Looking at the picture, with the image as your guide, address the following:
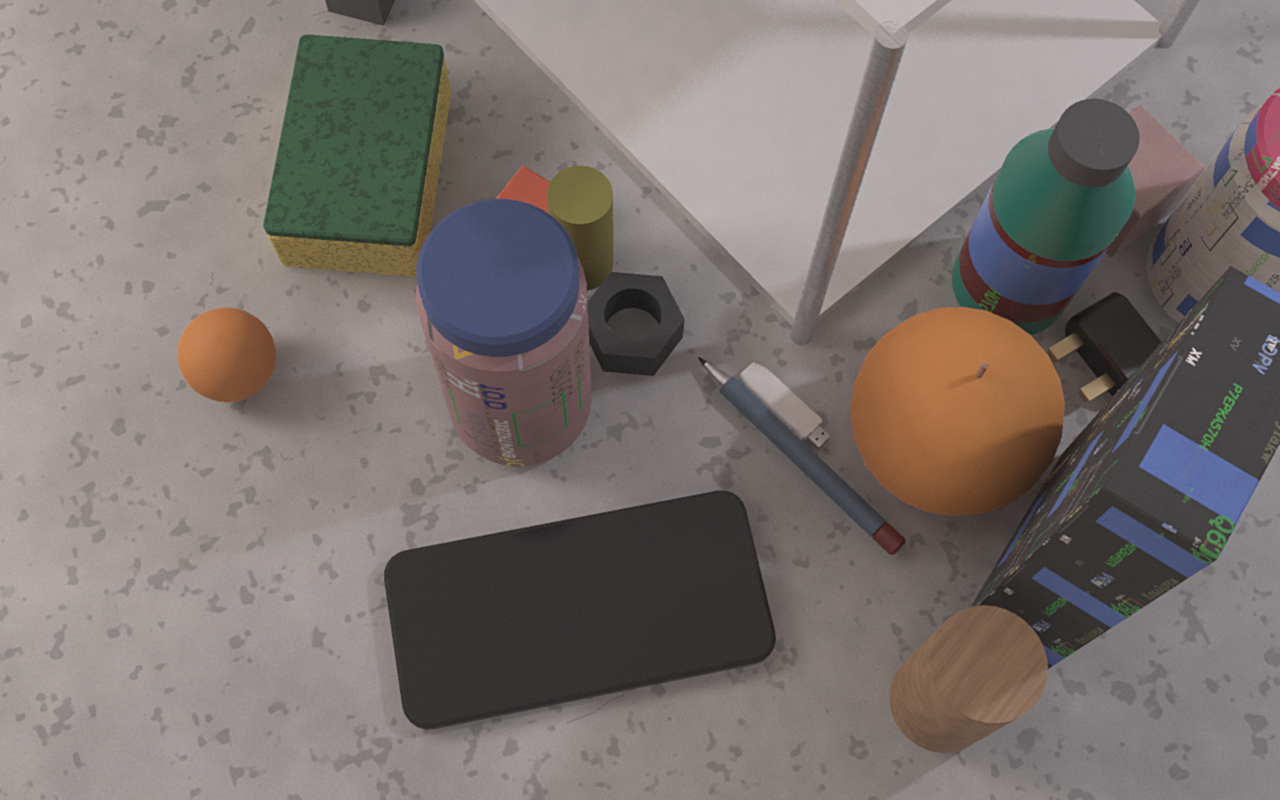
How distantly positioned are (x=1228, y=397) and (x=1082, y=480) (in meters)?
0.062

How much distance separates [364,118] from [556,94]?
0.317 ft

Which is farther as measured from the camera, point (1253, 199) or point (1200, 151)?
point (1200, 151)

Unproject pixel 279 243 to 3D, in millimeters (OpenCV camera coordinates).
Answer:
(-155, -67, 614)

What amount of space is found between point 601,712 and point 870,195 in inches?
10.21

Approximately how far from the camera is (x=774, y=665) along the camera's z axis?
578mm

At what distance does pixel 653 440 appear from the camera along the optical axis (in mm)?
611

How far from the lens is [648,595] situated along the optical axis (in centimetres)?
57.9

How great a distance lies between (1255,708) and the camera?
574 millimetres

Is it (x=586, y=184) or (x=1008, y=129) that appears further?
(x=1008, y=129)

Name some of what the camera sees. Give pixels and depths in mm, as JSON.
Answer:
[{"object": "plug", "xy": [1107, 343], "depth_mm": 609}]

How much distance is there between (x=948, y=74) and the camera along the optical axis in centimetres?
67.1

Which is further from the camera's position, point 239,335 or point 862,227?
point 862,227

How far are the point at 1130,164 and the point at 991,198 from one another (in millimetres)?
87

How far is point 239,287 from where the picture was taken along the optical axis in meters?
0.634

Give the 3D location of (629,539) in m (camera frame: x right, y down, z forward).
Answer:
(-0.004, 0.057, 0.587)

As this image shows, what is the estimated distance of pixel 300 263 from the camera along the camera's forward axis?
631 mm

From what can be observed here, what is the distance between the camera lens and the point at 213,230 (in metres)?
0.644
